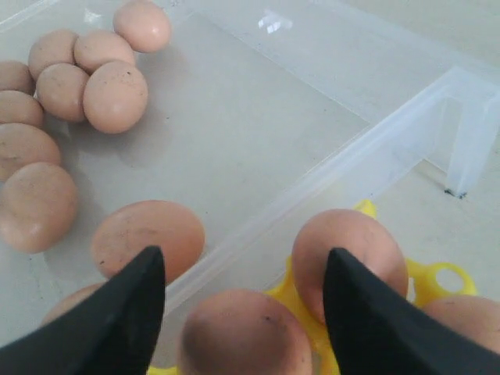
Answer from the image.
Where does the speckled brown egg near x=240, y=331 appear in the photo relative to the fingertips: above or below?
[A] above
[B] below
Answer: [B] below
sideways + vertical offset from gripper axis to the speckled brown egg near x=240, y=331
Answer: 0.2cm to the left and 1.2cm down
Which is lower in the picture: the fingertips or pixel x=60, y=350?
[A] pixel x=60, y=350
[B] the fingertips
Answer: [A] pixel x=60, y=350
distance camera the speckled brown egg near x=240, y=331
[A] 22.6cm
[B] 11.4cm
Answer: [B] 11.4cm
